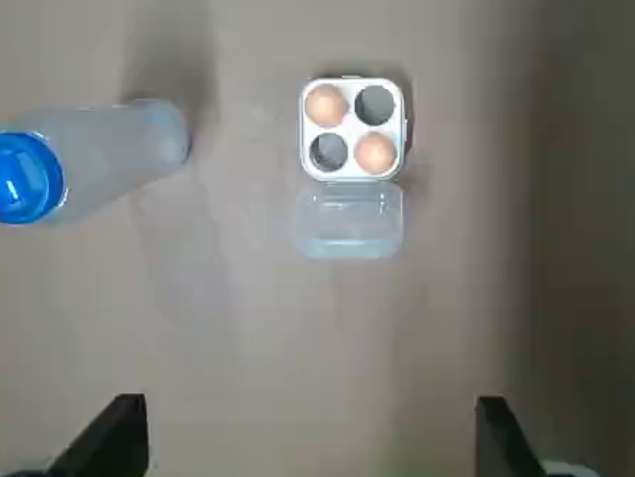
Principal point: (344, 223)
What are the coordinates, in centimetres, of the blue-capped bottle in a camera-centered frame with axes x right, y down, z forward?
-19.5, -4.0, 38.0
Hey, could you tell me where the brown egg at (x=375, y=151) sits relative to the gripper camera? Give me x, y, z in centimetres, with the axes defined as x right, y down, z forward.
3.1, -7.1, 55.0
